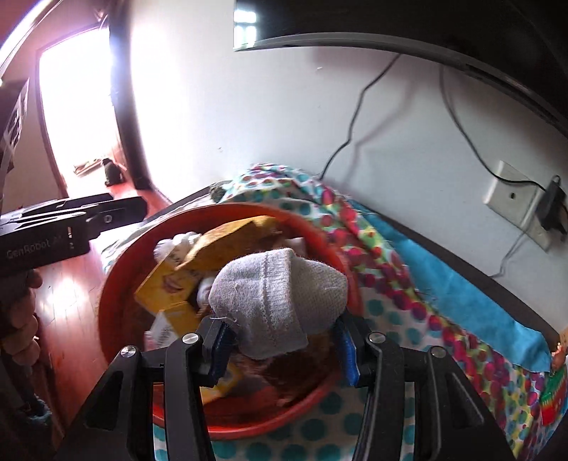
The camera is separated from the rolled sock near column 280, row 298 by 8.6 centimeters.
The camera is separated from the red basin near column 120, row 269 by 24.2 centimeters.
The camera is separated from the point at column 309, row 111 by 39.5 centimeters.
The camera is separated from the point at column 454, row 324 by 21.4 centimeters.
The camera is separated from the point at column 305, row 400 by 14.0 centimeters.
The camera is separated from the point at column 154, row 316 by 22.5 centimeters.
